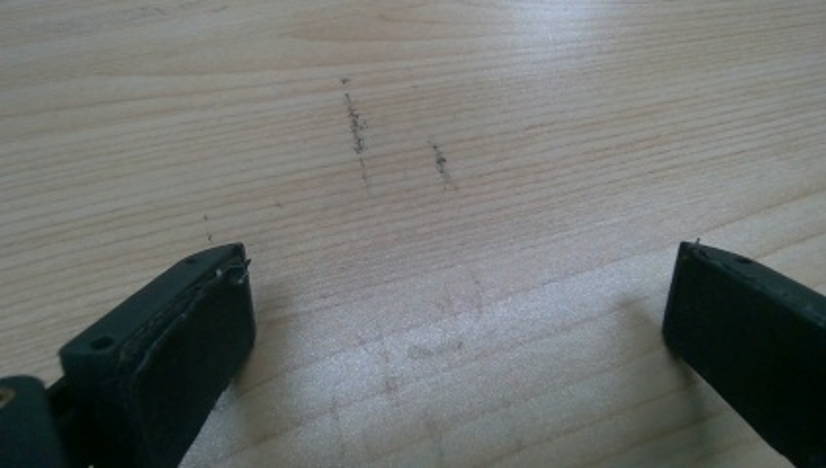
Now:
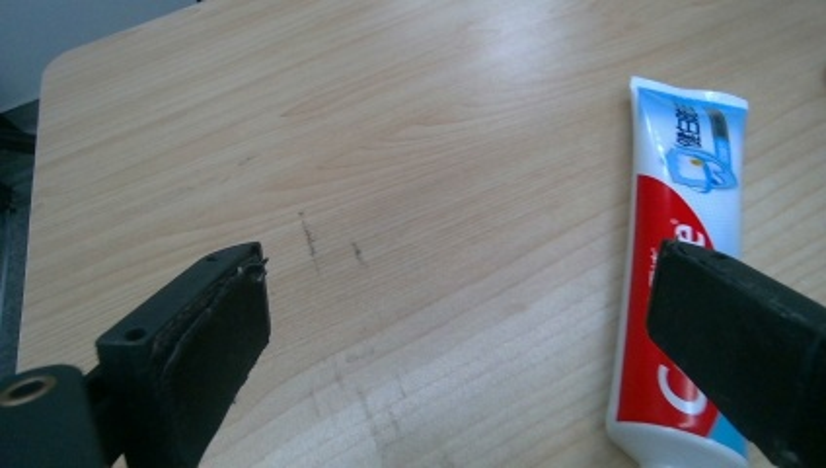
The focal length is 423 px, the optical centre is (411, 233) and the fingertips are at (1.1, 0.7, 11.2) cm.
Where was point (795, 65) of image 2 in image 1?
out of view
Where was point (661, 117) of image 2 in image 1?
out of view
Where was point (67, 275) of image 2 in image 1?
out of view
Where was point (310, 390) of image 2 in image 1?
[333, 402]
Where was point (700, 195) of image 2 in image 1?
out of view
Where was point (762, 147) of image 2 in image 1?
out of view
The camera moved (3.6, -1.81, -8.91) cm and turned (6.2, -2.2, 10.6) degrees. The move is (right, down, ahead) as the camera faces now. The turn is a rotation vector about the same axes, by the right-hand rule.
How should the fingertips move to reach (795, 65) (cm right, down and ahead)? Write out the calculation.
Match in image 1: out of view, so can't triangulate
Depth: about 23.3 cm
Right of the camera: about 21.4 cm
Down from the camera: about -9.3 cm
Offset = (right, down, depth) - fingertips = (21.4, -9.3, 23.3) - (1.1, 0.7, 11.2) = (20.3, -10.0, 12.1) cm
Between the fingers? no
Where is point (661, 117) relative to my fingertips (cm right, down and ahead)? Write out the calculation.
Match in image 1: out of view, so can't triangulate
Depth: about 20.1 cm
Right of the camera = (x - centre x) * depth / focal length = (661 - 411) * 20.1 / 423 = 11.9 cm
Down from the camera = (y - centre y) * depth / focal length = (117 - 233) * 20.1 / 423 = -5.5 cm
Offset = (right, down, depth) - fingertips = (11.9, -5.5, 20.1) - (1.1, 0.7, 11.2) = (10.8, -6.2, 8.9) cm
Between the fingers? no
